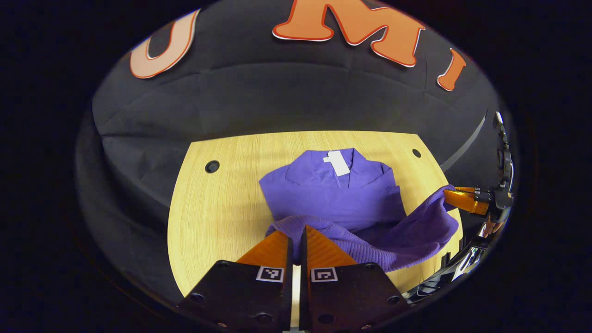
How big is the depth gap between the table near column 208, row 222 and the surface at column 332, row 76 (millimetres)? 57 millimeters
Let me know the depth of the garment near column 337, row 194. Use millimetres. 397 millimeters
For the surface at column 262, row 222 and the surface at column 237, row 163, which is farther from the camera? The surface at column 237, row 163
